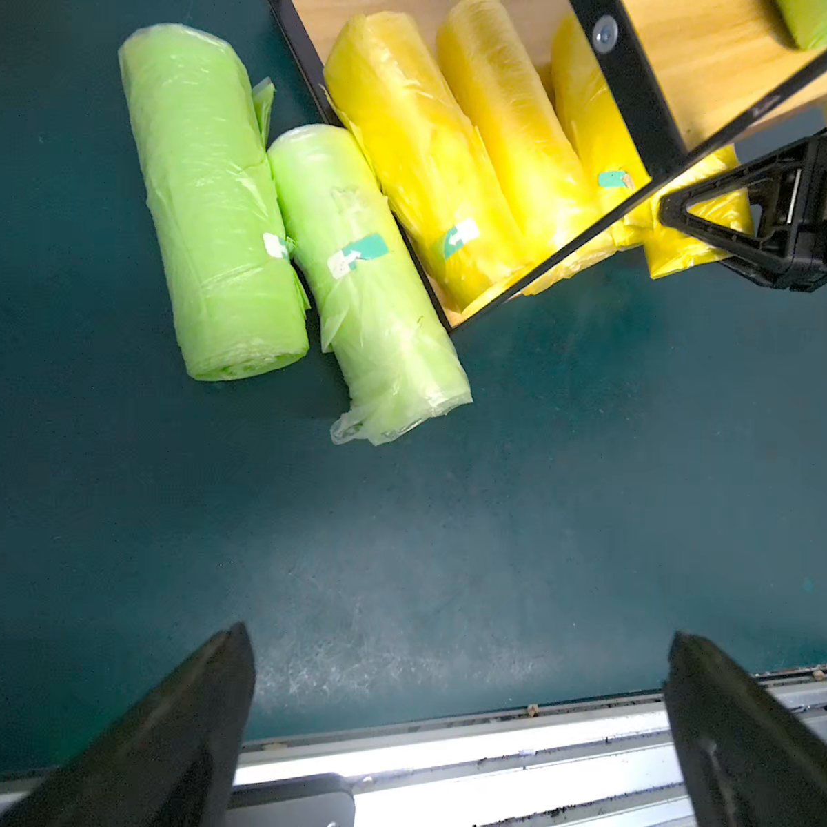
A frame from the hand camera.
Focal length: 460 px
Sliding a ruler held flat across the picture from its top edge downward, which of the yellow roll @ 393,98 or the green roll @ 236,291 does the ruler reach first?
the yellow roll
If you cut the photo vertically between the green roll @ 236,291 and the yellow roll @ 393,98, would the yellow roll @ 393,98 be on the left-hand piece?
no
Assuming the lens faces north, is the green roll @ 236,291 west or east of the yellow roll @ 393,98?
west
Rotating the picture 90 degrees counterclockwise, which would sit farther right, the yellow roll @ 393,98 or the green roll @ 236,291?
the green roll
